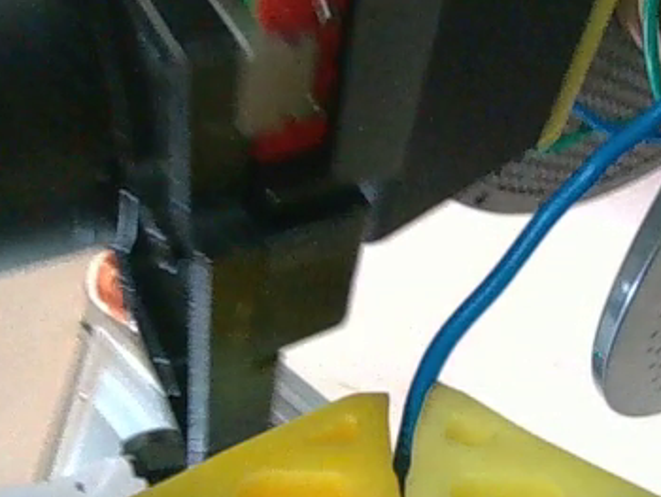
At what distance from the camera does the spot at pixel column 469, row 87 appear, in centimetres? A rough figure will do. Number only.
10

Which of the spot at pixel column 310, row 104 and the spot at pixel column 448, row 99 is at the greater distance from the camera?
spot at pixel column 448, row 99

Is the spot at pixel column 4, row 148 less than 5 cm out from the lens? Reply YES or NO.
NO

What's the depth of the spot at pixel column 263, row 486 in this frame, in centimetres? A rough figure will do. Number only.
8

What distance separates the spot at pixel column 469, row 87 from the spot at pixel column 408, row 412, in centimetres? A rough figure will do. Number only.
5

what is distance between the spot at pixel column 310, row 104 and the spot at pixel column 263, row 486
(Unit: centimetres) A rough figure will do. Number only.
4

